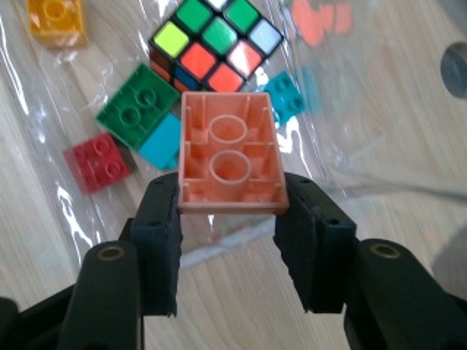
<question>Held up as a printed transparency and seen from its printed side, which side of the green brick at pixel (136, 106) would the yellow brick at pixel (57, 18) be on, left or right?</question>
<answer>left</answer>
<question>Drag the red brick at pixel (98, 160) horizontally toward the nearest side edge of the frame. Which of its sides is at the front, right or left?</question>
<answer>left</answer>
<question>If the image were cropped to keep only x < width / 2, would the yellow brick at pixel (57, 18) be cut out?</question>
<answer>no</answer>
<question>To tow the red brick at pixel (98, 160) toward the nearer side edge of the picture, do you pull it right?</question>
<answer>no</answer>
